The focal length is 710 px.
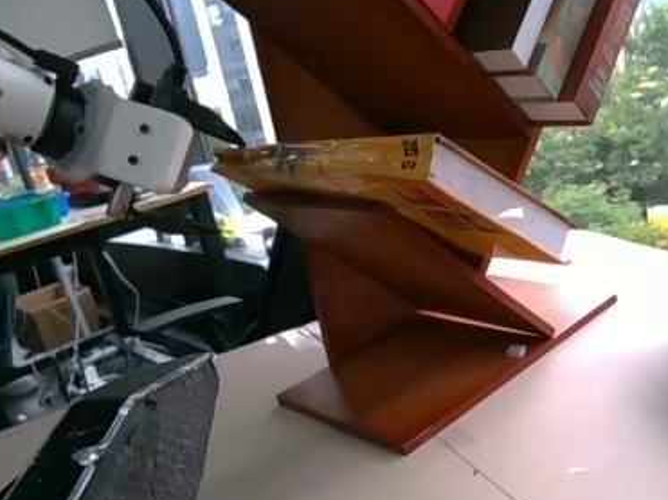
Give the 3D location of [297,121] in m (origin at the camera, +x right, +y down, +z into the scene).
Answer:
(-0.029, -0.105, 0.596)

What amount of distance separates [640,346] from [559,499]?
197 millimetres

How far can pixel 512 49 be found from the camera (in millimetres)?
468

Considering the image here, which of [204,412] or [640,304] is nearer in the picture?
[204,412]

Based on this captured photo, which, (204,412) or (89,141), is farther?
(89,141)

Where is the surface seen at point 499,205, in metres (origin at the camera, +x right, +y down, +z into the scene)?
(0.102, -0.027, 0.431)

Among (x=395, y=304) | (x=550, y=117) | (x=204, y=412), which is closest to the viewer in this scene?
(x=204, y=412)

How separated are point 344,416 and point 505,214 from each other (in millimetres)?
201

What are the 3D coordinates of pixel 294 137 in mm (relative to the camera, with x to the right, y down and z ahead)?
(-32, -91, 596)

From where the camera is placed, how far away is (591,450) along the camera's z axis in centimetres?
42.2

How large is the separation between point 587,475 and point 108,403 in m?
0.385

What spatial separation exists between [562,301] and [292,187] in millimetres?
287

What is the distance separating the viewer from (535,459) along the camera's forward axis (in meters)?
0.430

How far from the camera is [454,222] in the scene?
0.458 meters

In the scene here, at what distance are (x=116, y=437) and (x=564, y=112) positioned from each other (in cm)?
48.7

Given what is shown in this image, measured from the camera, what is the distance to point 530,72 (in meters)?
0.482

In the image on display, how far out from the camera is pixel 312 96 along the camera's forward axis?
0.606 metres

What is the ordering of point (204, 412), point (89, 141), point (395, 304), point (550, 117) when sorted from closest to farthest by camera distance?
point (204, 412) < point (89, 141) < point (550, 117) < point (395, 304)

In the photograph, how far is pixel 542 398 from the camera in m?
0.497

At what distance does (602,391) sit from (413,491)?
15.9 centimetres

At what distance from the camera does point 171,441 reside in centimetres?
8.3

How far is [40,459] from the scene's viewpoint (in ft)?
0.228

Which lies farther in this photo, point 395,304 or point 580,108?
point 395,304
